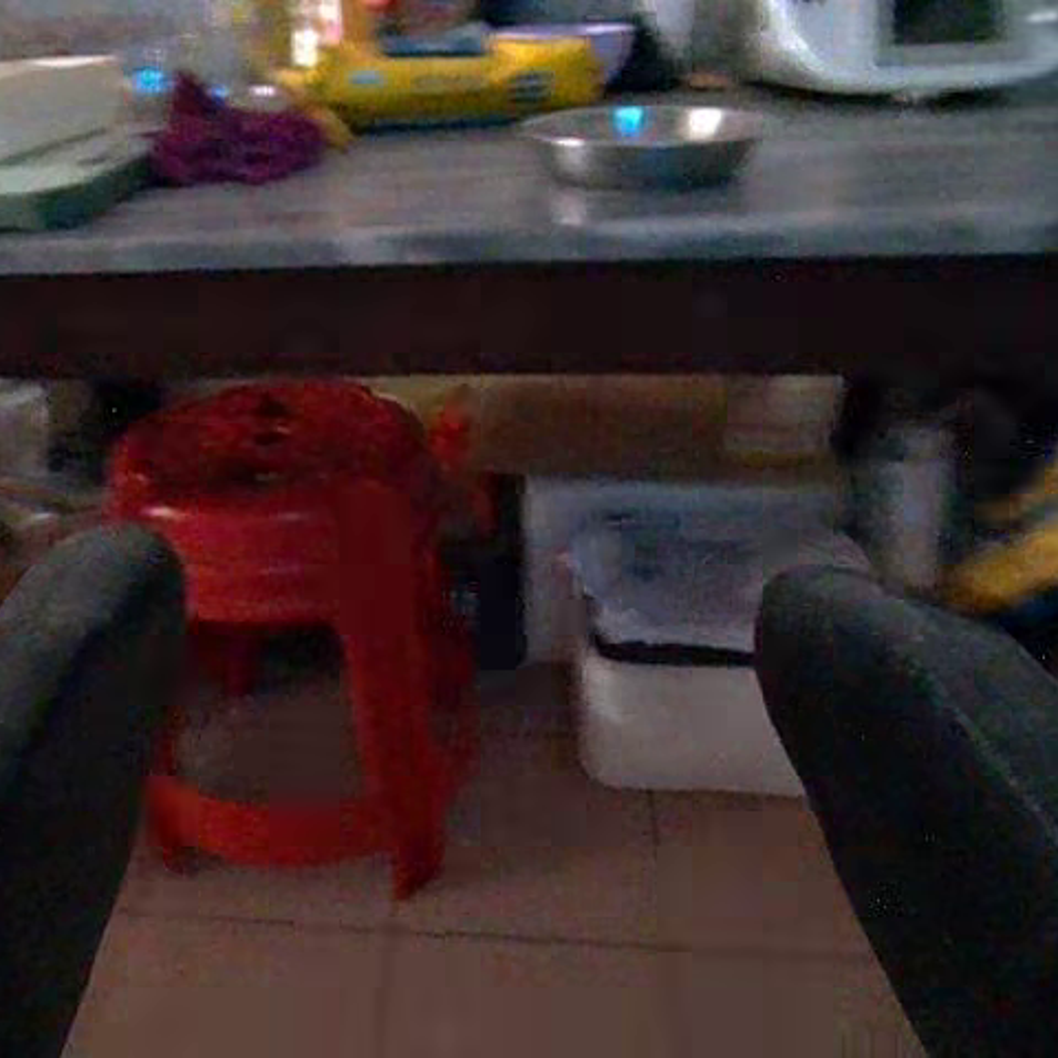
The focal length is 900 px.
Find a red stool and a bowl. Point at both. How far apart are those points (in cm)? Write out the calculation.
Red stool: pixel (294, 494), depth ≈ 75.2 cm
Bowl: pixel (569, 144), depth ≈ 52.2 cm
Offset in the image plane ≈ 27.6 cm
Depth offset = 75.2 - 52.2 = 23.0 cm
Straight-line distance = √(offset in the image plane² + depth offset²) = √(27.6² + 23.0²) = 35.9 cm
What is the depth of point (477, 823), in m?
1.01
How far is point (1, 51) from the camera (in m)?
1.04
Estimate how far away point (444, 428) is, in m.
1.10
